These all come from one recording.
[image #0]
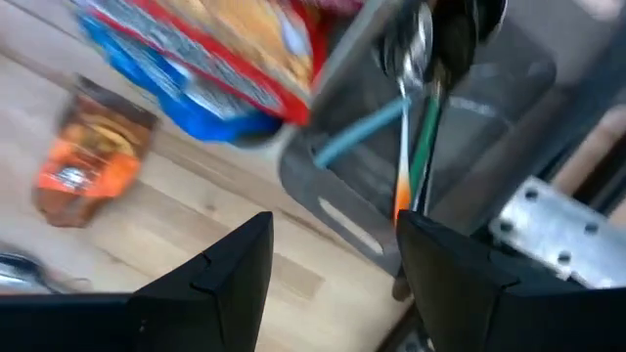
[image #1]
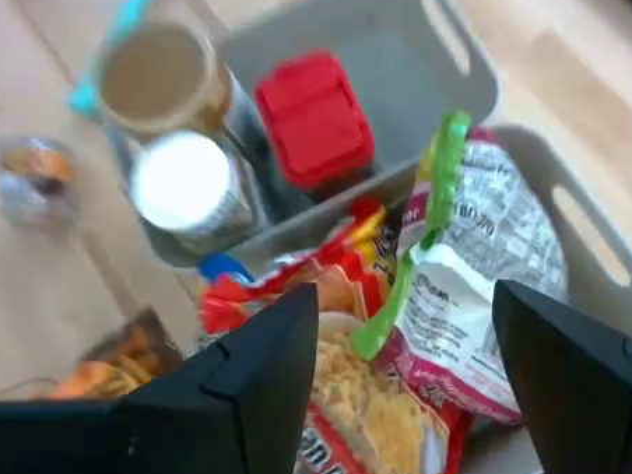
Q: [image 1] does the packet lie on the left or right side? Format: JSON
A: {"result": "right"}
